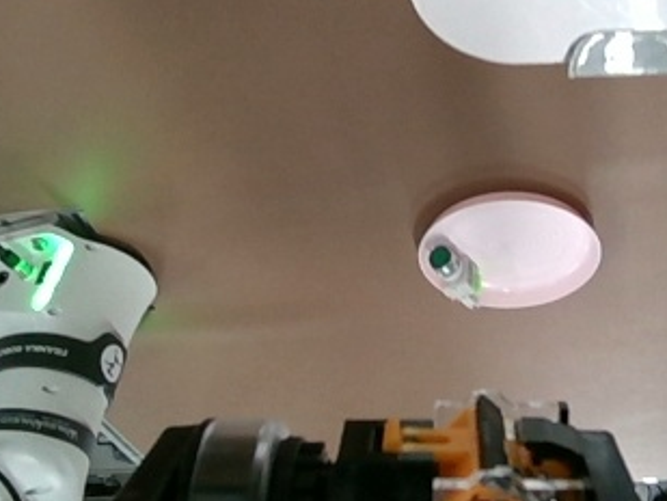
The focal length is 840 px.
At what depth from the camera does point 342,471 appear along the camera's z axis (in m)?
0.136

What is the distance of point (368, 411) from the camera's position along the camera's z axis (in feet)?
3.868

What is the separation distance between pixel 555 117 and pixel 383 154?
0.159 meters

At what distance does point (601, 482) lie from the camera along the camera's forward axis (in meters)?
0.133

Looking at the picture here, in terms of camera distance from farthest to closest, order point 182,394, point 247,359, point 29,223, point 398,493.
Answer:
1. point 182,394
2. point 247,359
3. point 29,223
4. point 398,493

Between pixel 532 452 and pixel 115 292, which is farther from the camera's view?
pixel 115 292

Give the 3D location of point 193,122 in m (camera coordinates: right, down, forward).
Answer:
(-0.121, -0.113, 0.746)

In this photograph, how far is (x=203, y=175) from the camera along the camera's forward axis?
31.74 inches

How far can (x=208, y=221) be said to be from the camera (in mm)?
864

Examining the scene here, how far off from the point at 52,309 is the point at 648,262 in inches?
23.67

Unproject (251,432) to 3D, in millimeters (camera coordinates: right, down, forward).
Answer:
(-13, 30, 147)

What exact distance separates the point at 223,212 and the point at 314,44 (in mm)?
245

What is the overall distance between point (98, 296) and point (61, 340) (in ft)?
0.190

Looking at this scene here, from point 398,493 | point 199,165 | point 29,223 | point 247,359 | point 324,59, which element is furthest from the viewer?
point 247,359

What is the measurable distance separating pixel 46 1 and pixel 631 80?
464 millimetres

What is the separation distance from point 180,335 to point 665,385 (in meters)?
0.617

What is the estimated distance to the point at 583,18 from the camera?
0.427 metres

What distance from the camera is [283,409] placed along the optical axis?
1.198m

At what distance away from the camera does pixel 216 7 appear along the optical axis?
0.639 metres

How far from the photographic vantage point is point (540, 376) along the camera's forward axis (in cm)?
106.7

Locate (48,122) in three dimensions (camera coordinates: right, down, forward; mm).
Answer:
(-249, -115, 766)

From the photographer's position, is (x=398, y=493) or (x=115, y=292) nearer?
(x=398, y=493)

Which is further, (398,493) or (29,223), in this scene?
(29,223)
